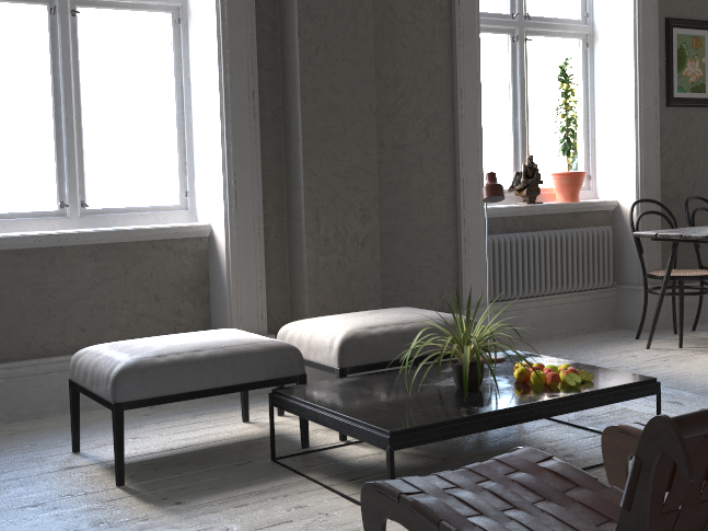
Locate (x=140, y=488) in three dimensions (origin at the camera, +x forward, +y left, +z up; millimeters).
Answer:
(3616, 792, -828)

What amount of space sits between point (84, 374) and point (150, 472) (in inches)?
18.7

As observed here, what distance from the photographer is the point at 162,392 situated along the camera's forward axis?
146 inches

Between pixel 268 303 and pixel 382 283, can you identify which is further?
pixel 382 283

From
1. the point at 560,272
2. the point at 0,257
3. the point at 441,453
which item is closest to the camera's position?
the point at 441,453

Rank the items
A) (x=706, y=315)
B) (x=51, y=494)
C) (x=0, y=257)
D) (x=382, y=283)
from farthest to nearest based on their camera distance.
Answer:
(x=706, y=315), (x=382, y=283), (x=0, y=257), (x=51, y=494)

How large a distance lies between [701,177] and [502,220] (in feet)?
5.68

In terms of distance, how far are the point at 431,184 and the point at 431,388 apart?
213 centimetres

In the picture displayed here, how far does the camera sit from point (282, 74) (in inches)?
201

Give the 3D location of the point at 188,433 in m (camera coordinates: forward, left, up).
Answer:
(4.39, 0.75, -0.75)

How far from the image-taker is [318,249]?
5.09m

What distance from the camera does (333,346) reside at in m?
4.18

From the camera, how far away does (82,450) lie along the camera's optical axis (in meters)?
4.15

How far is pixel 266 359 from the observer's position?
3.95 metres

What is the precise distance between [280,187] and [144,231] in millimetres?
753

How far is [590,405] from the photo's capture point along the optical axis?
3670 mm

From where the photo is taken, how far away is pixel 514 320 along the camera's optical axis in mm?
6388

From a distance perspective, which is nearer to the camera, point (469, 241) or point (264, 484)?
point (264, 484)

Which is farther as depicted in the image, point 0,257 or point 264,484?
point 0,257

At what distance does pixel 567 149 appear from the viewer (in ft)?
21.6

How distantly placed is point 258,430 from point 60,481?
3.14ft

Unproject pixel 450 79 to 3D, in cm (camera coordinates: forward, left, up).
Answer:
(574, -57, 111)

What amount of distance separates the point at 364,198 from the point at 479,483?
2924 mm
